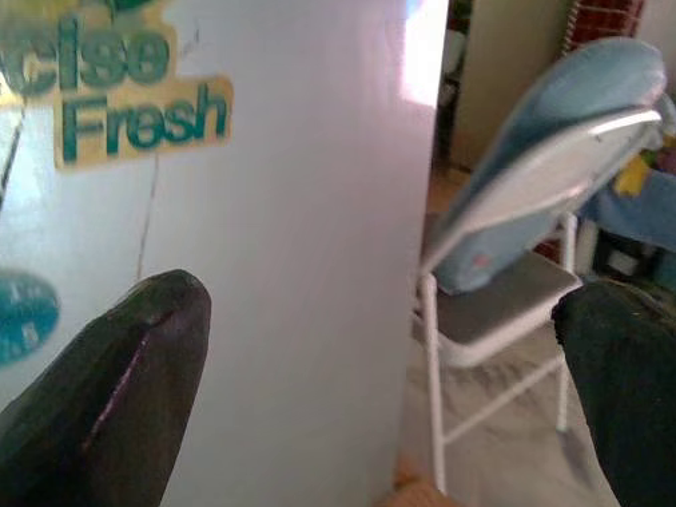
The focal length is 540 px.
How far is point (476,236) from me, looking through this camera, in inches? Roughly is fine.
33 in.
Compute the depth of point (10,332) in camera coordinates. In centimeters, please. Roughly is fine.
33 cm.
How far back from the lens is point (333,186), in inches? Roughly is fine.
19 in.
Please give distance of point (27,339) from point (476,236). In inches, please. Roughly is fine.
25 in.
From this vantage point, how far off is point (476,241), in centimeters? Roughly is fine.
85 cm.
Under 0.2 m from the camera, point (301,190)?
No.
